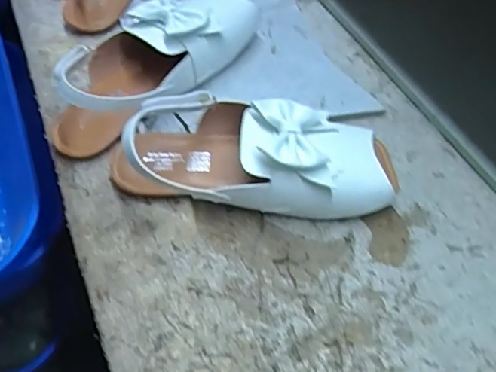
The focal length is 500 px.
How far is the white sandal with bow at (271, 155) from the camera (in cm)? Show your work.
Endpoints: (120, 139), (396, 177)
Real span: about 21.0 cm
Span in pixels = sqrt((396 - 120)^2 + (177 - 139)^2) = 279 px
Depth = focal length * real span / span in pixels = 500 * 21.0 / 279 = 37.6 cm
